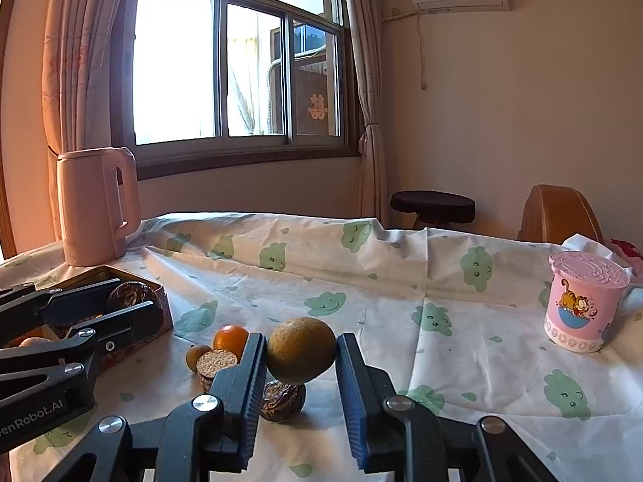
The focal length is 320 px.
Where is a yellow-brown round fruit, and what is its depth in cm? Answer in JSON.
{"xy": [301, 345], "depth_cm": 10.6}
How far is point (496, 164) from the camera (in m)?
1.921
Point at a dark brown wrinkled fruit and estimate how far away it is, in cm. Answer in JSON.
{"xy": [284, 401], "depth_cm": 19.1}
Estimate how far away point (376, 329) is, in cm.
30.4
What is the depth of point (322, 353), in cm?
10.7
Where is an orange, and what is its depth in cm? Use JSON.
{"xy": [232, 336], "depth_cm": 25.7}
